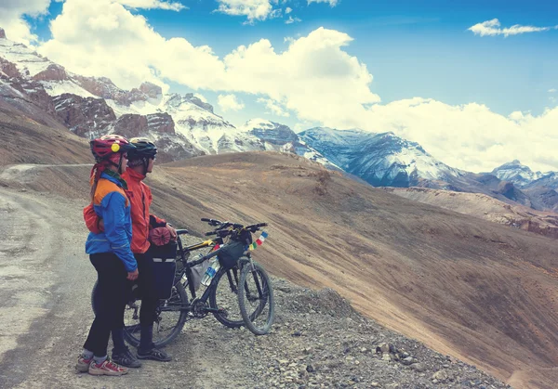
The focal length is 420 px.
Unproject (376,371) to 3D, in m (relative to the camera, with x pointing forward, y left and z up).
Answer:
(5.93, -1.37, -2.50)

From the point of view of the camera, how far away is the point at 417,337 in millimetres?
18922

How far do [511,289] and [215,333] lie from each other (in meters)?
43.5

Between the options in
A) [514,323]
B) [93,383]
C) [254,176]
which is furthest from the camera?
[254,176]

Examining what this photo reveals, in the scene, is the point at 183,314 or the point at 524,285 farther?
the point at 524,285

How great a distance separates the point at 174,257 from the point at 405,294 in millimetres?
31187

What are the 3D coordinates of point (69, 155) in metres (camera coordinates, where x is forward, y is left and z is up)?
(39.09, 19.50, 3.63)

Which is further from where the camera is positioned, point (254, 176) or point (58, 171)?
point (254, 176)

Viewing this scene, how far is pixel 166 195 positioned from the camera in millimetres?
30109

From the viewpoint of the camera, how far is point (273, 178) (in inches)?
2482

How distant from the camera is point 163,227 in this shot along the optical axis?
547cm

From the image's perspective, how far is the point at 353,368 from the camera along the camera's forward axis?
5973 mm

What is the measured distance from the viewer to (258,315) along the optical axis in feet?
23.1

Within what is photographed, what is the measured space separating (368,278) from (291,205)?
67.4 ft

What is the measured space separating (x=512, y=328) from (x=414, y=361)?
35.5m

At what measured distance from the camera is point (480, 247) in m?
53.0

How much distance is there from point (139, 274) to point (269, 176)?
195 feet

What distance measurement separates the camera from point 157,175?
41438mm

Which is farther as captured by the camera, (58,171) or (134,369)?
(58,171)

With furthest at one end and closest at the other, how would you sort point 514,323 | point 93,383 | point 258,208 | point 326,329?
point 258,208 → point 514,323 → point 326,329 → point 93,383

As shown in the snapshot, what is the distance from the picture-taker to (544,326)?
121ft

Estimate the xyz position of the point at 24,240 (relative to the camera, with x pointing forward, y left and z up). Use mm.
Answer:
(11992, 7253, -1326)

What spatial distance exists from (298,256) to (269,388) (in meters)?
23.5
